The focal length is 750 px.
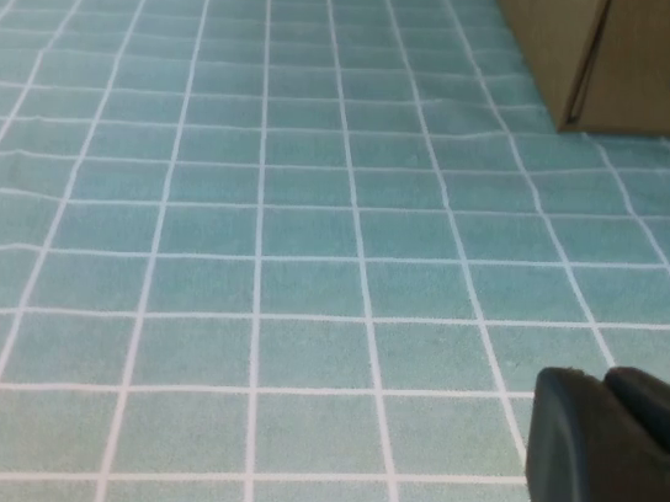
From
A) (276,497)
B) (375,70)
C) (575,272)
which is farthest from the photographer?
(375,70)

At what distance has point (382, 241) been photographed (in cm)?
35.1

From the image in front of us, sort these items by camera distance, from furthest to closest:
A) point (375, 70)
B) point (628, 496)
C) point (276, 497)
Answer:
point (375, 70) → point (276, 497) → point (628, 496)

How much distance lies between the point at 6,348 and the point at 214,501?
0.351ft

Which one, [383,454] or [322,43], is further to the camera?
[322,43]

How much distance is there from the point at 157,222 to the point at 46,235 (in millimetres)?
49

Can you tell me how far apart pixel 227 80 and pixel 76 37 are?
116 millimetres

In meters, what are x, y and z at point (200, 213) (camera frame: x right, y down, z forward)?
(-0.065, -0.018, 0.359)

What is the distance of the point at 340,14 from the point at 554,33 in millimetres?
171

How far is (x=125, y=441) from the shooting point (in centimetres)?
25.6

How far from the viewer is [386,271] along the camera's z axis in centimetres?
33.5

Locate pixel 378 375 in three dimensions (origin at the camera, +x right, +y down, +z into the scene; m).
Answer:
(0.017, 0.048, 0.286)

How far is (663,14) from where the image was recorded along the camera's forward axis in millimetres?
391

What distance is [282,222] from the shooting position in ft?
1.175

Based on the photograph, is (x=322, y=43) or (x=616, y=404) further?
(x=322, y=43)

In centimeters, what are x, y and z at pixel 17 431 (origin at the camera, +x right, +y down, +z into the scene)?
(-10.9, 6.2, 25.6)

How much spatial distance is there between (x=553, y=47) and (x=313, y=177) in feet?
0.586

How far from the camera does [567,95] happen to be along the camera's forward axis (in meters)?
0.430

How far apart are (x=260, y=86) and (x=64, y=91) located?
0.116 meters

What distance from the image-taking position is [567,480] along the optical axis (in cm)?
9.6

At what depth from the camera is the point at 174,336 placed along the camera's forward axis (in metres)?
0.295

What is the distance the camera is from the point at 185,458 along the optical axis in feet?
0.825

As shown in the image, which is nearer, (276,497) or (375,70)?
(276,497)
